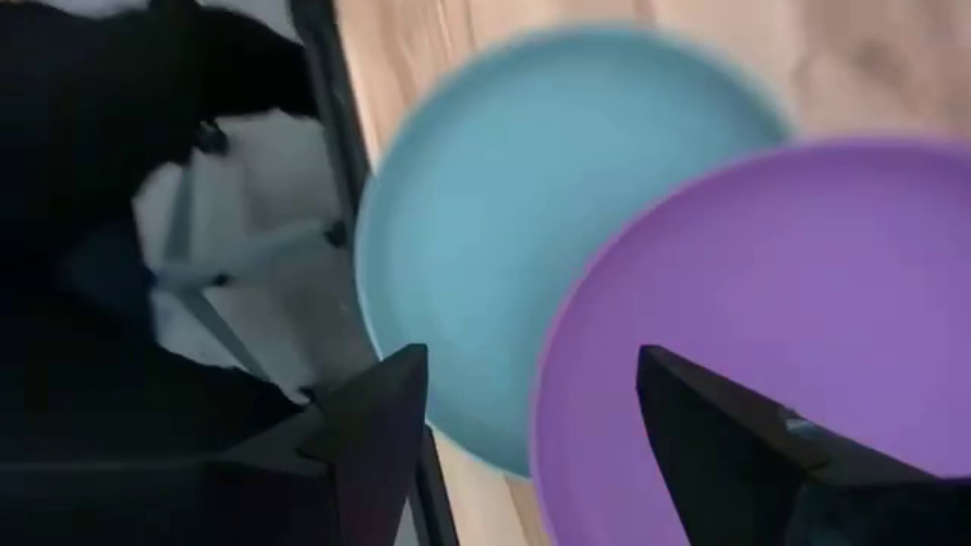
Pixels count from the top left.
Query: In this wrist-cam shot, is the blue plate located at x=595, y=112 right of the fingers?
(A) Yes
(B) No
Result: (A)
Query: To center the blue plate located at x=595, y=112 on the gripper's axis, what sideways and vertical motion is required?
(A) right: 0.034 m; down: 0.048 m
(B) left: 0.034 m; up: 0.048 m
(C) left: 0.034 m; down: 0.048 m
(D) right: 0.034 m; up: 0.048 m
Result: (D)
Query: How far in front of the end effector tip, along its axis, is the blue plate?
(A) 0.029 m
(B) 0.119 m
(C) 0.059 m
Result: (B)
